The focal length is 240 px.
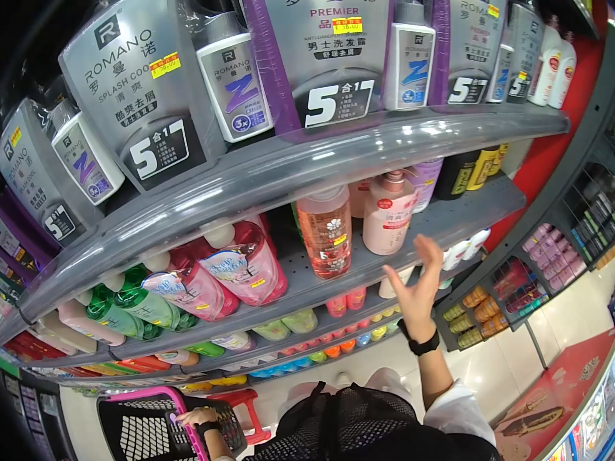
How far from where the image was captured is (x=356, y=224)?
461 mm

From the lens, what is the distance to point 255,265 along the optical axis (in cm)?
30.0

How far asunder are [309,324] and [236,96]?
61.3cm

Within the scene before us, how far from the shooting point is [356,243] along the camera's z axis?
1.473 ft

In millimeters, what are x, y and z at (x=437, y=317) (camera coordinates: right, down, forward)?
(777, 528, 1203)

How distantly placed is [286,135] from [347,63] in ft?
0.24

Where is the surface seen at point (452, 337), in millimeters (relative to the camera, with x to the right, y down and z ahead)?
(863, 650, 1123)

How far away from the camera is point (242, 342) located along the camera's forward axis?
59.8 centimetres

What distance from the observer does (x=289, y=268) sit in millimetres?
445

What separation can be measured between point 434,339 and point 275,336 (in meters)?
0.44

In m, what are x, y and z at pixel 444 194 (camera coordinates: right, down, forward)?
(0.307, -0.084, 0.464)

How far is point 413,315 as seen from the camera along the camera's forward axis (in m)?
0.33

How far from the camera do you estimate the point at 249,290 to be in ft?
1.12

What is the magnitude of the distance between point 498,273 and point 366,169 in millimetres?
827

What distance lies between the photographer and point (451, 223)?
455mm

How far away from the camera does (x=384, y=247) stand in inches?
15.71

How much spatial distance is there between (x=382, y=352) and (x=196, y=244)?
3.837 ft

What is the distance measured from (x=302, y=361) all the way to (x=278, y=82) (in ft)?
3.81
